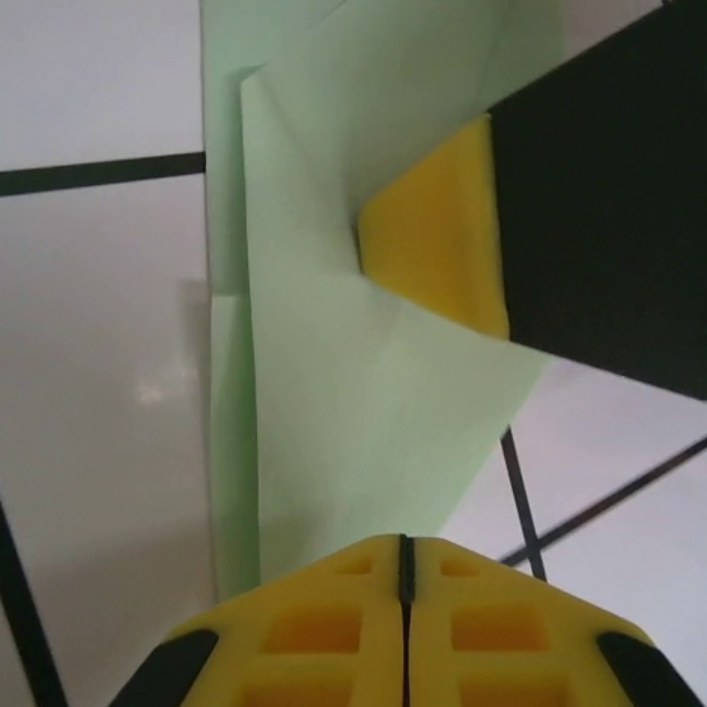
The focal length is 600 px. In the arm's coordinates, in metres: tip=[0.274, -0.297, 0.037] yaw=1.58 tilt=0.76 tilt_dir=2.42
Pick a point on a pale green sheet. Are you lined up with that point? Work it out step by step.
Pale green sheet: pixel (387, 402)
Going straight down, the gripper lands at: (329, 532)
Error right in the picture ≈ 0.013 m
Error up in the picture ≈ 0.025 m
Picture right, in the arm's axes = (cos(yaw), sin(yaw)) = (cos(1.58), sin(1.58)) = (-0.009, 1.000)
Picture up, in the arm's axes = (-sin(yaw), cos(yaw)) = (-1.000, -0.009)
Move = error right × picture right + error up × picture up = 0.013 × (-0.009, 1.000) + 0.025 × (-1.000, -0.009) = (-0.025, 0.013) m
Goal = tip + move = (0.274, -0.297) + (-0.025, 0.013) = (0.249, -0.284) m
Distance to move = √((-0.025)² + 0.013²) = 0.028 m
Lined up (within 0.02 m)? 0.028 ≥ 0.02, so no
